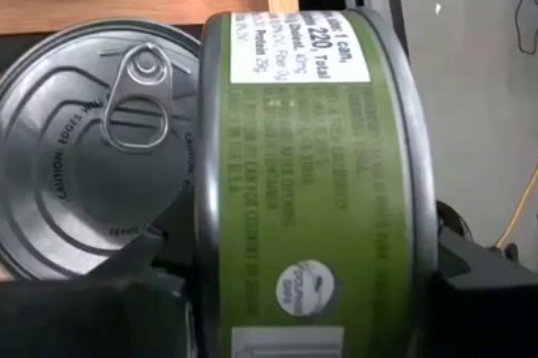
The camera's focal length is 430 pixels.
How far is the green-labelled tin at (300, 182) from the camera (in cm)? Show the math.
Physical size: about 3.8 cm
Opposite edges: (197, 182), (432, 182)
Size in the image = 432 - 197 = 235 px
Distance from the camera = focal length * physical size / size in the image = 430 * 3.8 / 235 = 7.0 cm
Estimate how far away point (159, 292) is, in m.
0.054
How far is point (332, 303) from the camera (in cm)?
6.5
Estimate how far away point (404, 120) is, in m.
0.071
